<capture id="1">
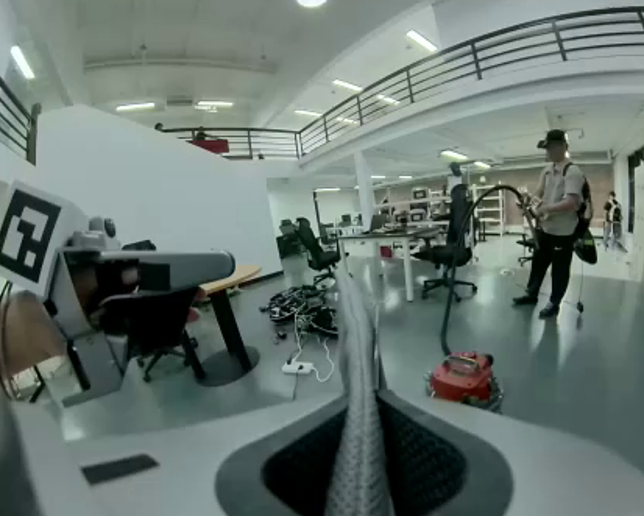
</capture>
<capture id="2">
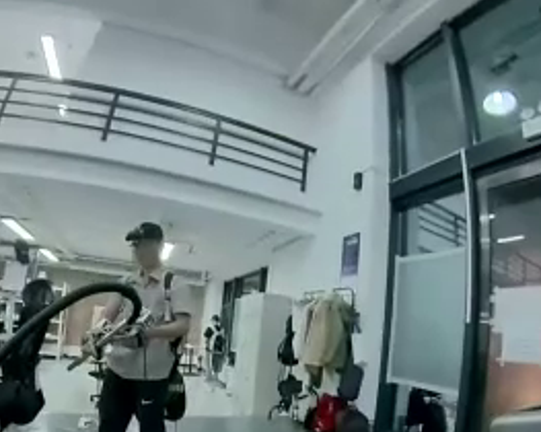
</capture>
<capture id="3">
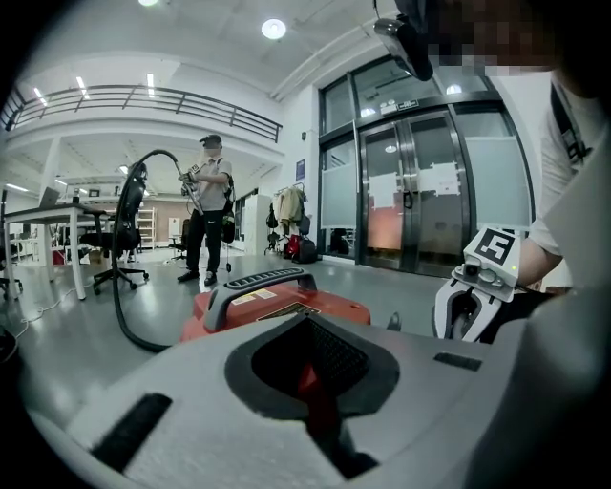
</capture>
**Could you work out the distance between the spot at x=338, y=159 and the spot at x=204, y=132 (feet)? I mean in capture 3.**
9.5

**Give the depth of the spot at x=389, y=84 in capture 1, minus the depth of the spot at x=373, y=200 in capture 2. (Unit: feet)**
2.9

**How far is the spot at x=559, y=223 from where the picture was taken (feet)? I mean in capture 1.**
4.5

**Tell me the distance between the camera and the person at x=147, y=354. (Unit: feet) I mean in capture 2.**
4.9

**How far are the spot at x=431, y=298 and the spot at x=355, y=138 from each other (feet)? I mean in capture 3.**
9.2

